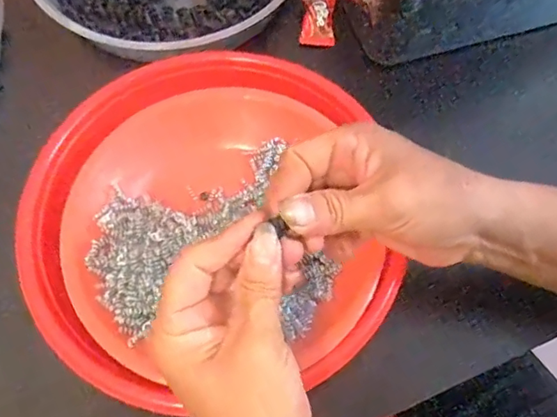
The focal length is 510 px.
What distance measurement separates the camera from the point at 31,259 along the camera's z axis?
31.2 cm

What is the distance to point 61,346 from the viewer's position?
11.58 inches

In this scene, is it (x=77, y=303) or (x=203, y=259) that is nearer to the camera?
(x=203, y=259)

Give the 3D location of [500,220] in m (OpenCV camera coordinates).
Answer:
(0.107, 0.006, 0.245)

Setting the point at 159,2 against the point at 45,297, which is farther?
the point at 159,2

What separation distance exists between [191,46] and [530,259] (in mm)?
280

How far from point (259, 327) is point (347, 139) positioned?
0.100 meters

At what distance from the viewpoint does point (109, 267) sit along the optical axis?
1.027ft

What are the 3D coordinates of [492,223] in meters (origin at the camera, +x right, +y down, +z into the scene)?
(0.103, 0.007, 0.244)

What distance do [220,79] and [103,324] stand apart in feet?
0.625

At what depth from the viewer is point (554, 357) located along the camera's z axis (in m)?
1.074

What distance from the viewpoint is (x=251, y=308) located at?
0.717ft

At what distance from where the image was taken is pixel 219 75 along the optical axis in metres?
0.378

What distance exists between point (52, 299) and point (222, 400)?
0.488 ft

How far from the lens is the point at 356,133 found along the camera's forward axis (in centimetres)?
24.8

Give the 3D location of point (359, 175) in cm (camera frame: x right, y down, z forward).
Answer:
(4.1, -1.6, 25.3)

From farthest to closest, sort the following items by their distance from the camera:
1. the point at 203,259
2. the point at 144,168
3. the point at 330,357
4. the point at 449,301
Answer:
the point at 449,301
the point at 144,168
the point at 330,357
the point at 203,259

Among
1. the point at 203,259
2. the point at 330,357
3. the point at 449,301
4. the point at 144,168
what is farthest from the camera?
the point at 449,301

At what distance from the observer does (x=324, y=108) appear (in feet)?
1.187

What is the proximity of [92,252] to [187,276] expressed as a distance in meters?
0.117

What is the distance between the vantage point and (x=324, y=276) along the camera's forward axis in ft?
1.042

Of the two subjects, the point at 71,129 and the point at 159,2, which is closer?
the point at 71,129

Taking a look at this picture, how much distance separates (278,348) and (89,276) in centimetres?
14.7
